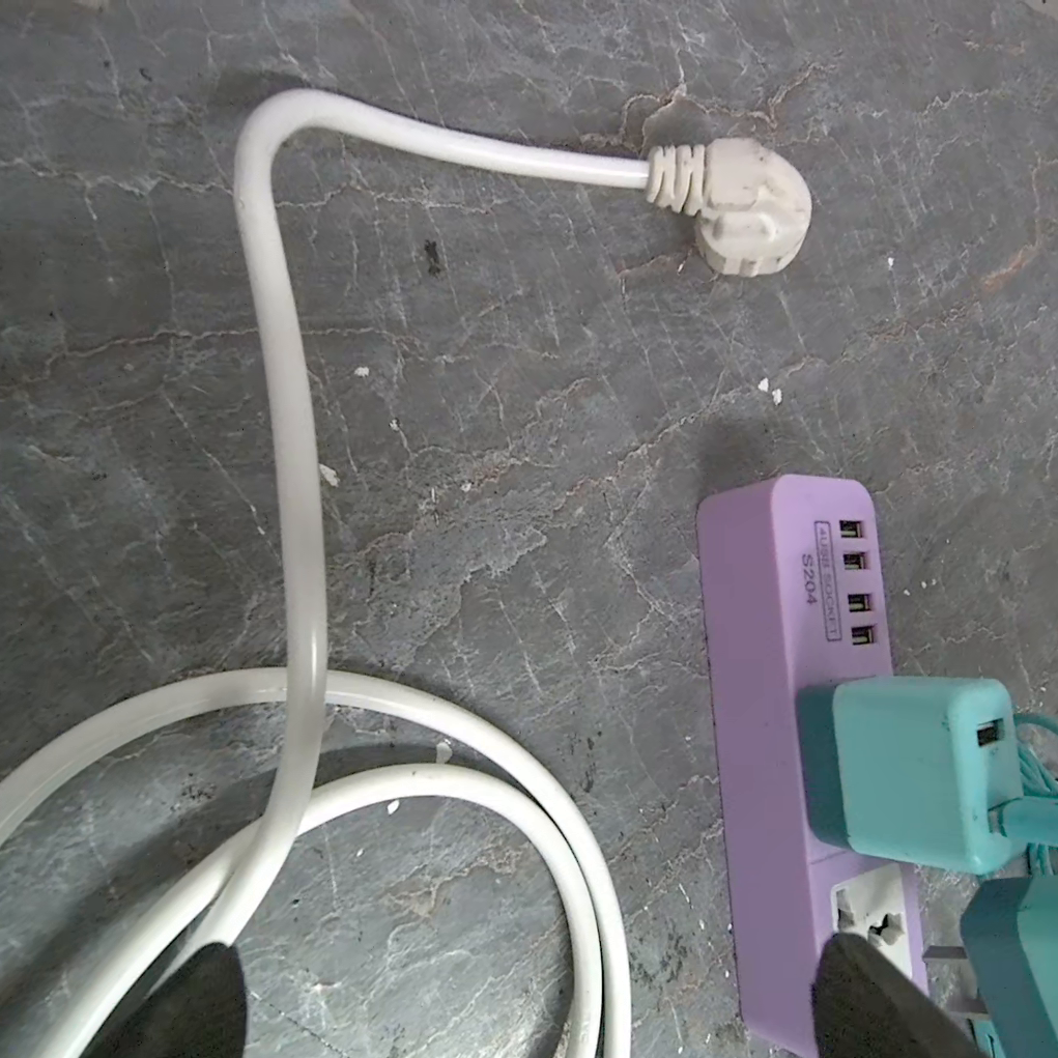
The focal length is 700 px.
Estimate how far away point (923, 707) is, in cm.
17.0
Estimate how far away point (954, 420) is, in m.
0.318
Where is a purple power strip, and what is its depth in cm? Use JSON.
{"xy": [794, 593], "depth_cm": 20.2}
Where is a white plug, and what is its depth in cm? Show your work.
Pixel: (732, 183)
Edge pixels: (661, 206), (810, 206)
Size in pixels = 810 - 661 = 149 px
Actual size: about 4.5 cm
Distance = focal length * actual size / size in pixels = 700 * 4.5 / 149 = 21.1 cm
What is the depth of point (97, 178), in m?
0.147
